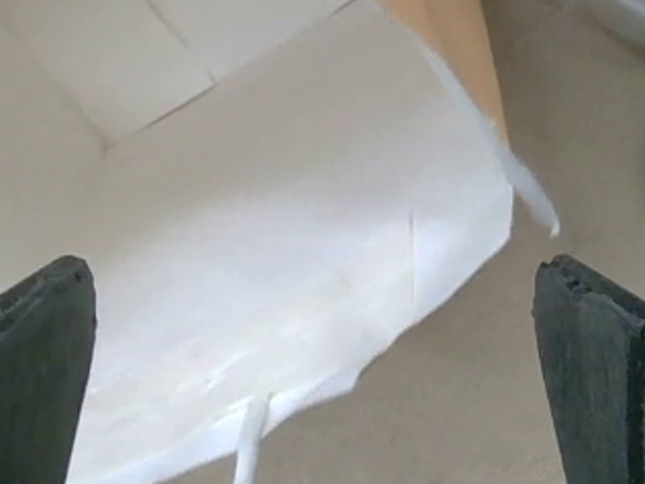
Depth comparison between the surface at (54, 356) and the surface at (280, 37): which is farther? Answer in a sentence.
I'd go with the surface at (280, 37).

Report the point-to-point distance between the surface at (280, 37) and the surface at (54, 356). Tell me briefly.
Roughly 30.1 cm.

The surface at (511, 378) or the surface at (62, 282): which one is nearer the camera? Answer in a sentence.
The surface at (62, 282) sits closer.

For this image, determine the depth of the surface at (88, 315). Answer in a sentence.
The surface at (88, 315) sits about 14.7 cm away.

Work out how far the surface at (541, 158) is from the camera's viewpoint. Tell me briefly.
Close to 38.1 cm.

